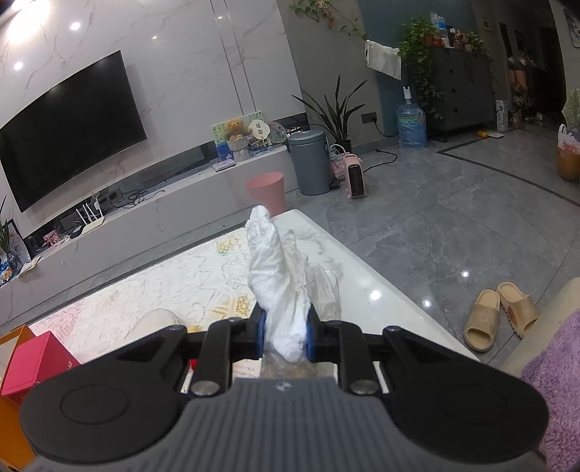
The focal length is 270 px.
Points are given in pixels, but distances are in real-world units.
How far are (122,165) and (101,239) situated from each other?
52.5 cm

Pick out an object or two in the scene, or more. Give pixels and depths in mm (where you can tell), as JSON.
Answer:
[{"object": "pink bin", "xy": [266, 191], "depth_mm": 1441}, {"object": "red box", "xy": [36, 363]}, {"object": "crumpled white plastic bag", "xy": [279, 276], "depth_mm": 123}, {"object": "orange box", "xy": [11, 338]}]

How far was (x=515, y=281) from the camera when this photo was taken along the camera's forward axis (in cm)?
75.2

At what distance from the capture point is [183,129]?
1.648 meters

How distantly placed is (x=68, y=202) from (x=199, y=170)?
1059 mm

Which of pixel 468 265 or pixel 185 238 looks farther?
pixel 185 238

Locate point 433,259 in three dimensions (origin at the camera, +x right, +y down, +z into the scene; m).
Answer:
(0.598, 0.056, 0.995)

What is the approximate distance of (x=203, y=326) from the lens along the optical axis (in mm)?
406

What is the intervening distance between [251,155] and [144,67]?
1.011 meters

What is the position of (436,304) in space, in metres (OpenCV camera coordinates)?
(0.510, 0.203, 0.813)

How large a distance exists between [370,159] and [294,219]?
1734 mm

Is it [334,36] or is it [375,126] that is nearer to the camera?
[334,36]

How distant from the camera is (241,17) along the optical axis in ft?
4.590

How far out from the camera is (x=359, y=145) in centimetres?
220.9

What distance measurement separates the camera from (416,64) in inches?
71.63

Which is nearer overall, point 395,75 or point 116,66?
point 116,66

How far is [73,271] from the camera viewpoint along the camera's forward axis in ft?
4.881

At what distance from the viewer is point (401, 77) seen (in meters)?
1.971
